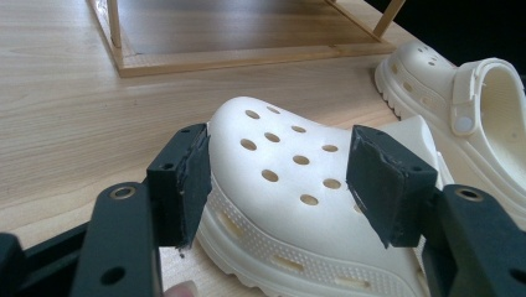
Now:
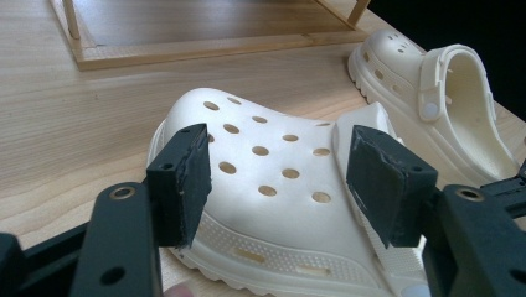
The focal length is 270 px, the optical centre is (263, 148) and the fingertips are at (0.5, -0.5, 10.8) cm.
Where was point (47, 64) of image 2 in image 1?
[91, 71]
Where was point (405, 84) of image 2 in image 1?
[436, 97]
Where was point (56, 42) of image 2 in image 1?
[99, 50]
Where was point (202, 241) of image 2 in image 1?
[242, 247]
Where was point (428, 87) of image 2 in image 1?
[462, 100]
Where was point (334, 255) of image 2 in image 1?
[375, 268]
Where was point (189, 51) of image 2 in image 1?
[221, 60]
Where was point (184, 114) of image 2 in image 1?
[227, 122]
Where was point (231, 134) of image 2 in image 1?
[272, 142]
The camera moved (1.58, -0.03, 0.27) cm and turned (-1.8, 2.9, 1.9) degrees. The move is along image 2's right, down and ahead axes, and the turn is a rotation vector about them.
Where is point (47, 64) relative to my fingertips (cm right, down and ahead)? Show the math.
Match in image 1: (91, 71)
Lens distortion: small
Without the rotation = (91, 71) rotated by (1.8, -2.9, -1.9) degrees = (67, 65)
Disparity in x = 67 - 47 = 20 px
Pixels from centre = 67 - 263 = -196 px
Depth = (focal length * move right - pixels from centre * move ahead) / disparity = (270 * 1.58 - (-196) * 0.27) / 20 = (426.6 - (-52.92)) / 20 = 479.52 / 20 = 24.0 cm
Right of the camera: about -19.4 cm
Down from the camera: about -7.6 cm
From the fingertips = (right, down, depth) - fingertips = (-19.4, -7.6, 24.0) - (0.5, -0.5, 10.8) = (-19.9, -7.1, 13.2) cm
Is that point where the fingertips would close? no
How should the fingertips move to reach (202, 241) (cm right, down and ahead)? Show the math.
Match in image 1: (242, 247)
Lens distortion: small
Without the rotation = (242, 247) rotated by (1.8, -2.9, -1.9) degrees = (232, 239)
Disparity in x = 232 - 202 = 30 px
Pixels from centre = 232 - 263 = -31 px
Depth = (focal length * move right - pixels from centre * move ahead) / disparity = (270 * 1.58 - (-31) * 0.27) / 30 = (426.6 - (-8.37)) / 30 = 434.97 / 30 = 14.5 cm
Right of the camera = (x - centre x) * depth / focal length = (202 - 263) * 14.5 / 270 = -3.3 cm
Down from the camera = (y - centre y) * depth / focal length = (241 - 148) * 14.5 / 270 = 5.0 cm
From the fingertips = (right, down, depth) - fingertips = (-3.3, 5.0, 14.5) - (0.5, -0.5, 10.8) = (-3.8, 5.5, 3.7) cm
Is that point where the fingertips would close? no
